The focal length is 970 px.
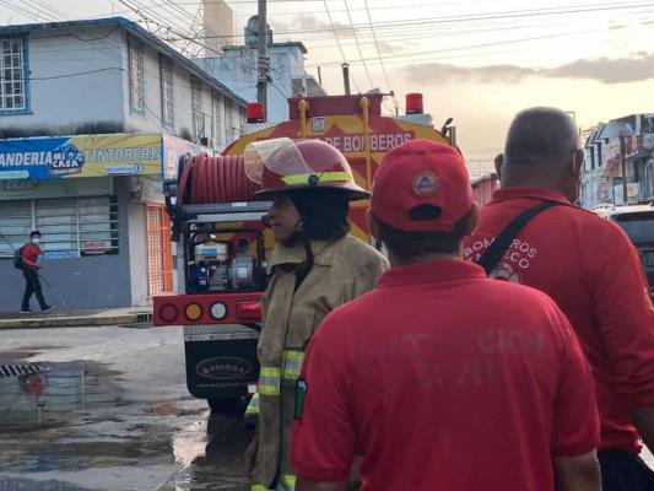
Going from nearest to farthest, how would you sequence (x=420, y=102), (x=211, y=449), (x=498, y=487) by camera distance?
(x=498, y=487) < (x=211, y=449) < (x=420, y=102)

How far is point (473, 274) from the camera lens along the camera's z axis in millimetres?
2092

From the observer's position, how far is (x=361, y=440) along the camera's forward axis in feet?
6.58

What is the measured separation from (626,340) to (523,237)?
0.39 metres

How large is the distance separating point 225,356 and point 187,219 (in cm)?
113

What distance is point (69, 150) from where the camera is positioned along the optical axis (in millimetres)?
20606

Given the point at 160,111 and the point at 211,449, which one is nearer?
the point at 211,449

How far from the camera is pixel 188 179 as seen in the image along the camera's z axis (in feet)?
25.3

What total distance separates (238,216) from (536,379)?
564 cm

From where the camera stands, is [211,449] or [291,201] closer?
[291,201]

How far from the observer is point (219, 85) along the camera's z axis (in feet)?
97.7

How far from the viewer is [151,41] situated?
22.6 meters

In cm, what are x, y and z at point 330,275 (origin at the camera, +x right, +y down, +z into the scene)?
(1, 10, 335)

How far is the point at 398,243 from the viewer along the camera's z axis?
2.16m

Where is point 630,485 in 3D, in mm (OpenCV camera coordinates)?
(822, 653, 2695)

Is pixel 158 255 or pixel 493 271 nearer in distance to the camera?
pixel 493 271

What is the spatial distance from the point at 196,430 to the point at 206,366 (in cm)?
96

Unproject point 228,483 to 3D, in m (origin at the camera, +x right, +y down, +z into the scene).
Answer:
(-0.66, 1.60, 6.50)

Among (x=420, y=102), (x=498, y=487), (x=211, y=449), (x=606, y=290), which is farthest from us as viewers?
(x=420, y=102)

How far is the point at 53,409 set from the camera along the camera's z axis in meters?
9.55

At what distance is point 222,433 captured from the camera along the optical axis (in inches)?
319

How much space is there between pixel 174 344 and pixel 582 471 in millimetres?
13299

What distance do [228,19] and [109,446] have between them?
1534 inches
